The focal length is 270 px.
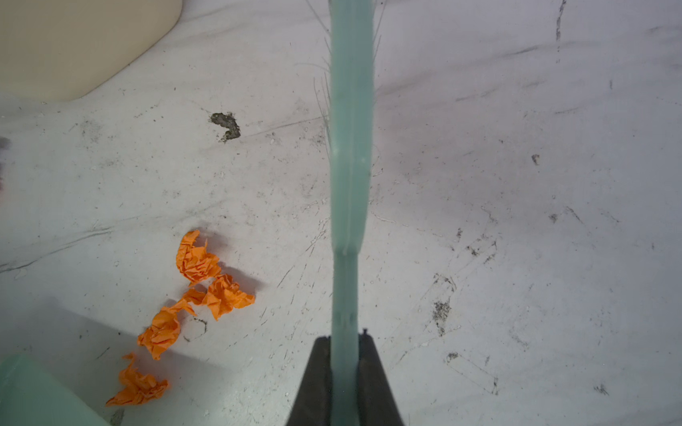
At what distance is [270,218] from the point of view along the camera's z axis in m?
0.245

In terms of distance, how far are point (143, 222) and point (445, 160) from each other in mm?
281

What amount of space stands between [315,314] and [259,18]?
0.273m

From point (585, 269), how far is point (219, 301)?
1.084 ft

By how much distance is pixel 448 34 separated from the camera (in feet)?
0.891

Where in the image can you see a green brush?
[350,151]

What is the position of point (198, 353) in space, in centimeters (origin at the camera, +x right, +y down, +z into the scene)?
(-11.9, 10.9, 23.2)

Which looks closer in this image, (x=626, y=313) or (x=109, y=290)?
(x=109, y=290)

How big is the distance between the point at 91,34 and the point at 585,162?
0.454 meters

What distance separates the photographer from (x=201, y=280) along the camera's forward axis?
230mm

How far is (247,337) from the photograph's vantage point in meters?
0.235

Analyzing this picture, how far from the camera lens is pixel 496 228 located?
0.257m

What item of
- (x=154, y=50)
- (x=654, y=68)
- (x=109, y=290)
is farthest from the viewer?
(x=654, y=68)

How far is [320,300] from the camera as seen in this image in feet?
0.791

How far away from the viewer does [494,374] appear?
24.5 cm

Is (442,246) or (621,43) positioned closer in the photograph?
(442,246)

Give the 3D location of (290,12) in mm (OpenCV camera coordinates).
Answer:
(-51, -191, 263)

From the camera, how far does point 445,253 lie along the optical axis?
25.2 centimetres
